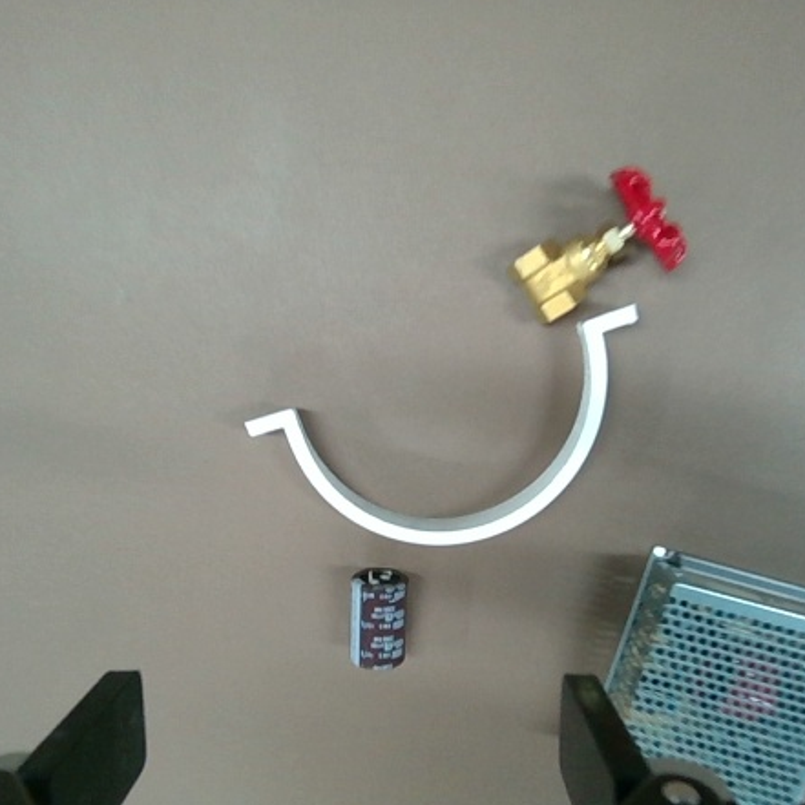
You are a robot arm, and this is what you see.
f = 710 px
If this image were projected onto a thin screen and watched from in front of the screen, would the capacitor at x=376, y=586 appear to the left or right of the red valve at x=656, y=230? left
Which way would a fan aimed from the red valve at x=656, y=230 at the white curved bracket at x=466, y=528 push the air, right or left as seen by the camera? left
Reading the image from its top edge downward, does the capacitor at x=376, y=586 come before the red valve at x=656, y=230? no
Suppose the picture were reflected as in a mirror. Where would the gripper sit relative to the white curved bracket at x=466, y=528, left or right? right
